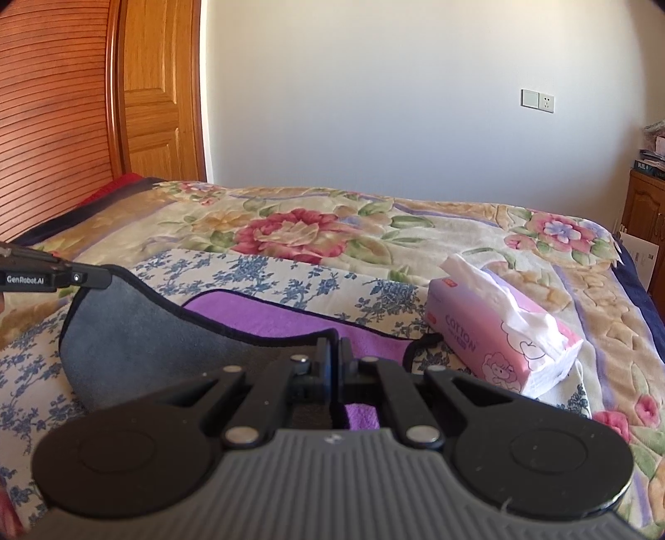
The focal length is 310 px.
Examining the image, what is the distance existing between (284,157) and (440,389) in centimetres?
177.5

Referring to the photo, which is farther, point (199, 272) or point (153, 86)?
point (153, 86)

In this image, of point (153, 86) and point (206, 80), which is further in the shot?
point (206, 80)

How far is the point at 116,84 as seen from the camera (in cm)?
69.2

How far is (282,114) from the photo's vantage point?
1.553 meters

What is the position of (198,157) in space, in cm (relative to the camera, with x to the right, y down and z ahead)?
(-89.2, -75.1, 177.1)

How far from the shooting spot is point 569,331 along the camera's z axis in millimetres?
222

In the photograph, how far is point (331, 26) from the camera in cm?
121.9

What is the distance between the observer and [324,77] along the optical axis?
4.505 ft

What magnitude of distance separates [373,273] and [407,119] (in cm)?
119.7

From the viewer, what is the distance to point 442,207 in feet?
2.390

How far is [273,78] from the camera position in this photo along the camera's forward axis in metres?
1.464

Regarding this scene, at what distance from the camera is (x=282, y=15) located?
1252mm

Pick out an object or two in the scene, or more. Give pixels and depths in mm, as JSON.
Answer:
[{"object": "wooden door", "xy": [158, 92], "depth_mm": 1330}, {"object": "grey underside", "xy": [137, 332], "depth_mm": 214}, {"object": "pink tissue box", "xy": [499, 332], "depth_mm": 228}]

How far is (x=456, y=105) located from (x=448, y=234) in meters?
0.974

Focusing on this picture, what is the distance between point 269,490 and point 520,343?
232 mm

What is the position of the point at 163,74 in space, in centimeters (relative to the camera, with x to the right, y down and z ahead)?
(-100.0, -115.9, 131.8)

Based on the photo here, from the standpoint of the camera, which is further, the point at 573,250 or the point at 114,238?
the point at 114,238
